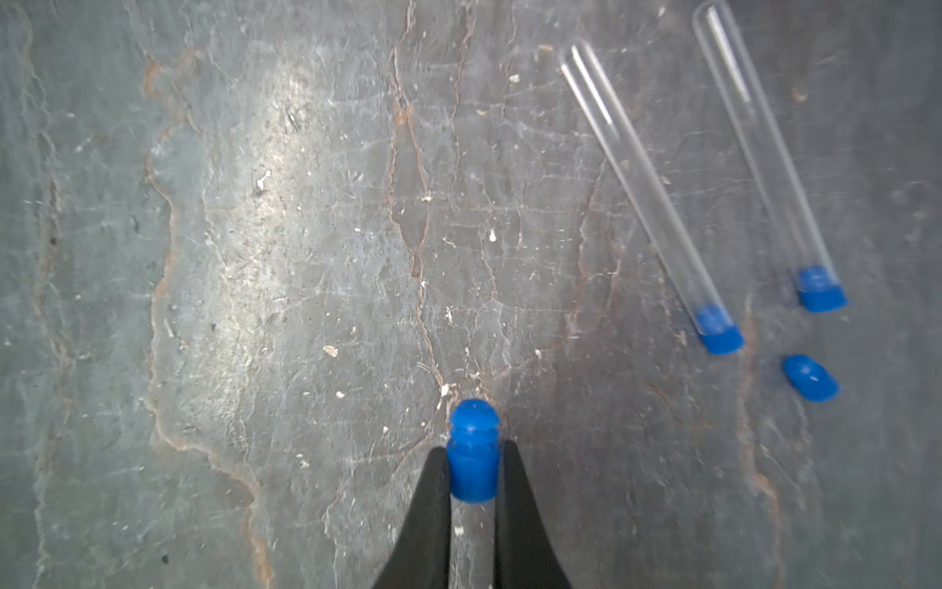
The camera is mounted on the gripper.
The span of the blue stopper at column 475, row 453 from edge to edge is 1.5 centimetres.
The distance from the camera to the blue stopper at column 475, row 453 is 9.2 centimetres.
